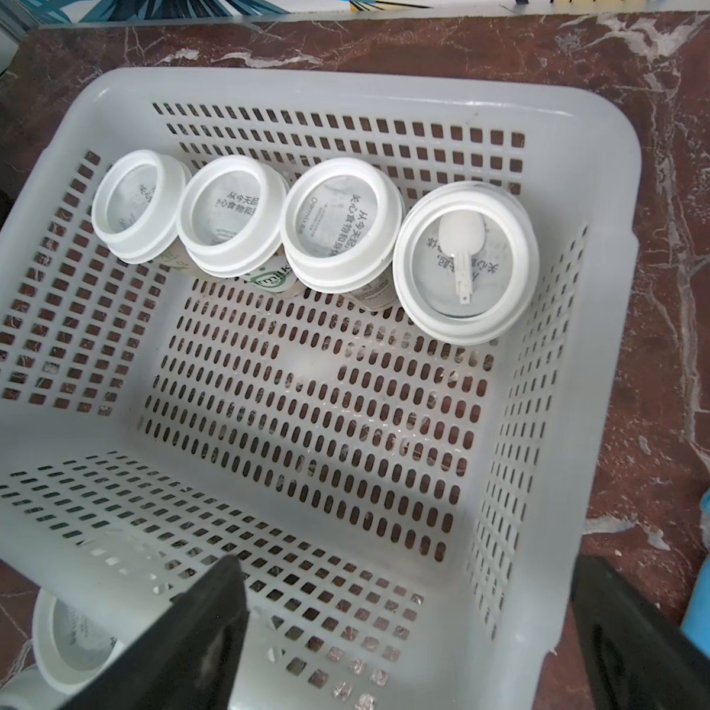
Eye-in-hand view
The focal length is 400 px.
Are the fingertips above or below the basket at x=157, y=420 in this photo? below
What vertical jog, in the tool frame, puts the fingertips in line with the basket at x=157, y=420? down: 9.6cm
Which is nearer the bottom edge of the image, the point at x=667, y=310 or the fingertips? the fingertips
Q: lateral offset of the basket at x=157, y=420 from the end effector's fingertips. left: 19.5cm
